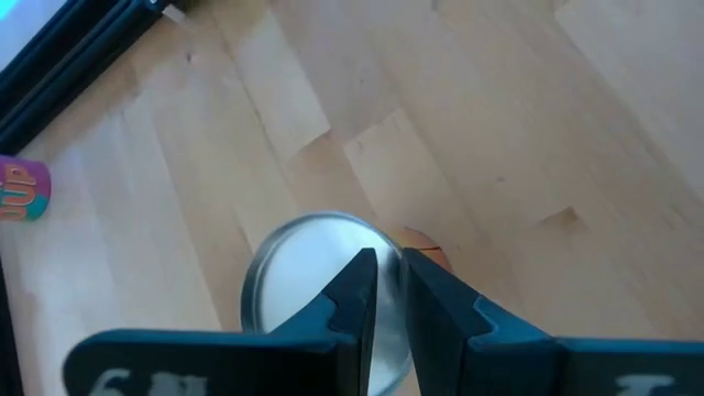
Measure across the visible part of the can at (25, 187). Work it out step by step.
Real size ≈ 5.9 cm
Edge pixels: (25, 160), (25, 220)
Size in the image = 220 - 160 = 60 px
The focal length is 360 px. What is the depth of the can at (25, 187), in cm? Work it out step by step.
Distance = focal length · real size / size in the image = 360 · 5.9 / 60 = 35.4 cm
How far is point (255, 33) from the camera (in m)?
0.28
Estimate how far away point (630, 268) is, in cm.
17.1
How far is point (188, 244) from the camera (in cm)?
27.8
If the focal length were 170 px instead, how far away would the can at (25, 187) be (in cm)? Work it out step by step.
Distance = focal length · real size / size in the image = 170 · 5.9 / 60 = 16.7 cm
